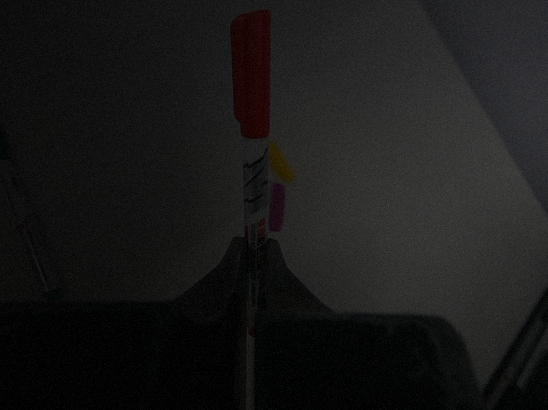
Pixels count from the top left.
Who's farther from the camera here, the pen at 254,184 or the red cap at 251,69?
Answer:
the pen
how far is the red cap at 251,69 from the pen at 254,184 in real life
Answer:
1.6 inches
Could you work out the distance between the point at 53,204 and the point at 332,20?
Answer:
13.7 inches
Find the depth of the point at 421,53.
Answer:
17.5 inches
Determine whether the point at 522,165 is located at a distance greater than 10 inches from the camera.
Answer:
yes
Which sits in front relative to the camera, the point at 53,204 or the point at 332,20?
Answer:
the point at 53,204
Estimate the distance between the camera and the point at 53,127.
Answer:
9.5 inches
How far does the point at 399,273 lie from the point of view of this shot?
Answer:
13.5 inches
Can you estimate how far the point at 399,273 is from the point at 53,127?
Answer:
13.1 inches
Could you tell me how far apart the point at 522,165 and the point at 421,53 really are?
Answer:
9.4 inches
